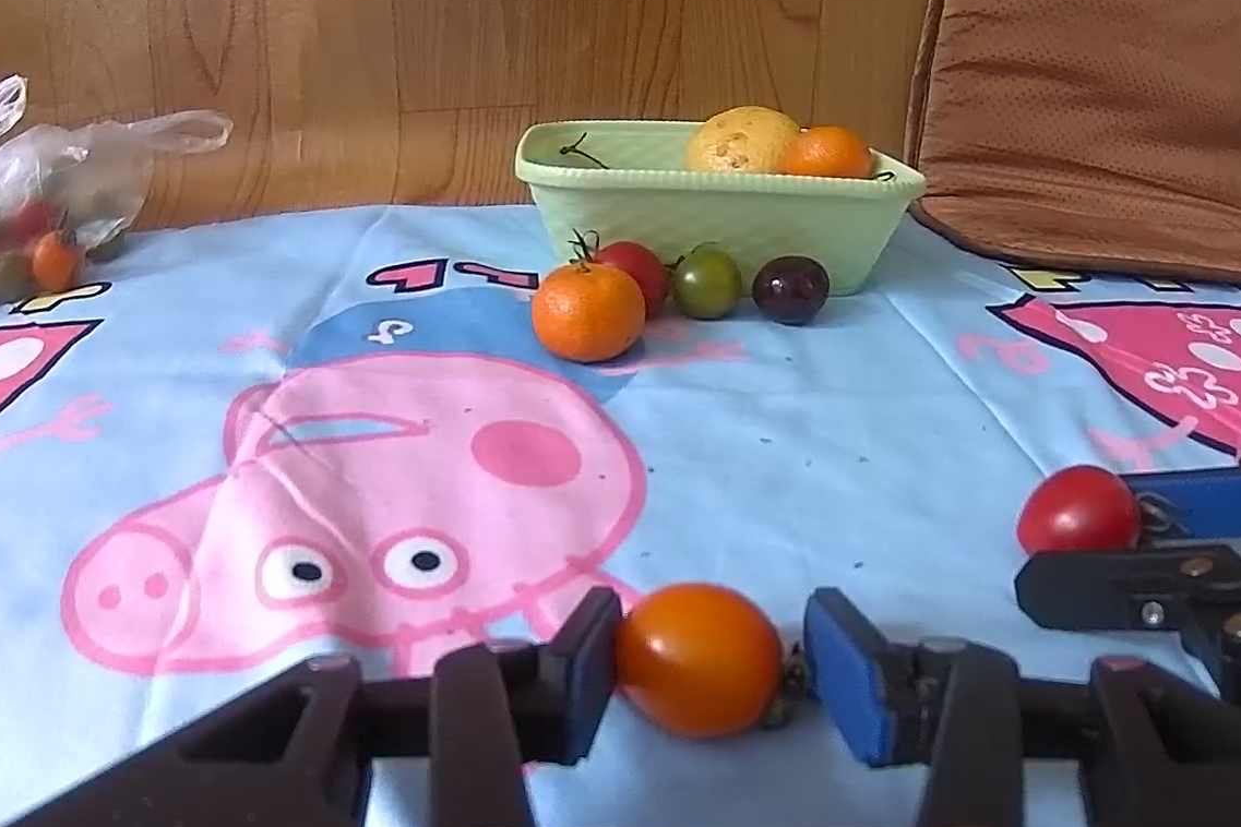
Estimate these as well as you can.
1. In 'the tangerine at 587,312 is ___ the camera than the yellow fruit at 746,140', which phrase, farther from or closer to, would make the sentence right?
closer to
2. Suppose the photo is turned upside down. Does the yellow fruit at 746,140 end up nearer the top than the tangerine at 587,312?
no
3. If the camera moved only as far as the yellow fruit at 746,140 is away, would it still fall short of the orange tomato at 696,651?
no
